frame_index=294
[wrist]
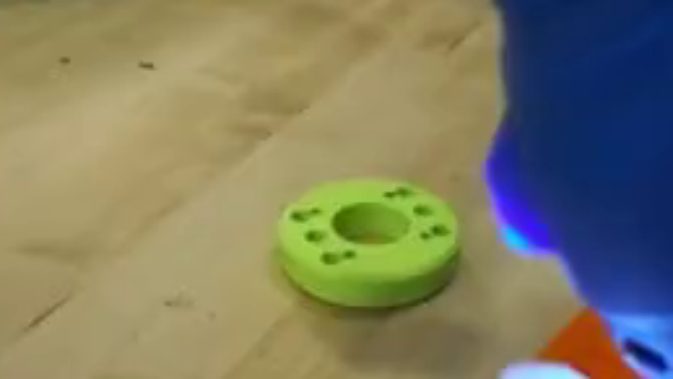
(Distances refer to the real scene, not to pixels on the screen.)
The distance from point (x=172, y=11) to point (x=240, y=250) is 31.1 cm.
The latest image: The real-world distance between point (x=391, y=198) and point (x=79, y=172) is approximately 17.4 cm.
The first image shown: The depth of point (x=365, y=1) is 76.5 cm.
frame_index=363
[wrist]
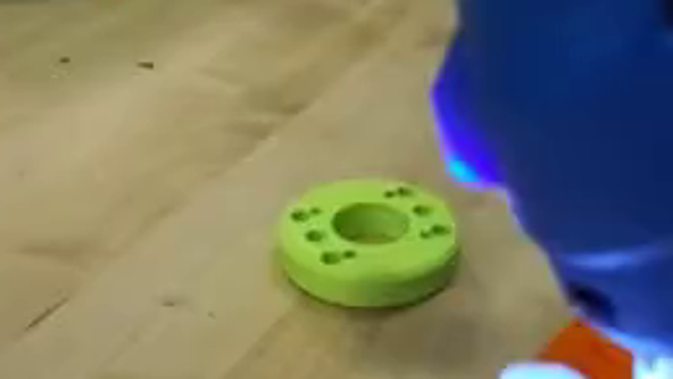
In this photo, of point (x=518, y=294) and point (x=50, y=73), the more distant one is point (x=50, y=73).
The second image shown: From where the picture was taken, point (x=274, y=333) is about 42.3 cm away.
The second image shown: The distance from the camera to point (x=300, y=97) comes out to 62.0 cm.
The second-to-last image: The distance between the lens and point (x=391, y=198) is 48.3 cm.
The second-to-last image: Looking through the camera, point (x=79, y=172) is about 53.6 cm away.
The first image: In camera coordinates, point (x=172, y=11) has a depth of 73.2 cm.
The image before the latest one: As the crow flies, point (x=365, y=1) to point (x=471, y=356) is 42.1 cm.
